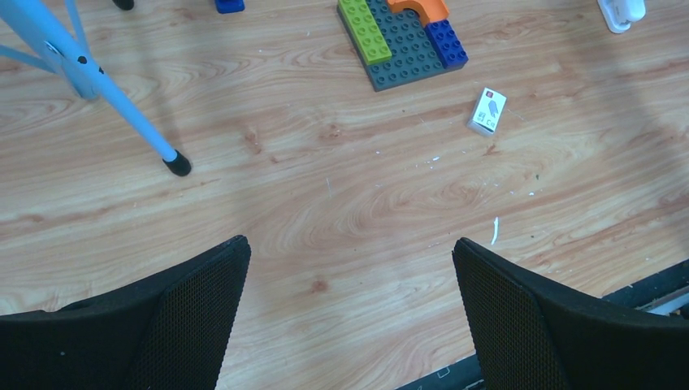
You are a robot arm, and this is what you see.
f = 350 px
Prompt: how far forward along the approach axis is the white scrap at (496, 231) relative to the finger tips
[1] 0.353 m
[2] 0.149 m
[3] 0.097 m
[4] 0.229 m
Response: [2]

Prompt: Looking at the gripper, is the tripod at (106, 93) off to its left or its right?
[1] left
[2] right
Response: [1]

Prompt: Along the direction of approach, how far does the tripod at (106, 93) lie ahead of the tips?
[1] 0.068 m
[2] 0.035 m
[3] 0.133 m
Response: [3]

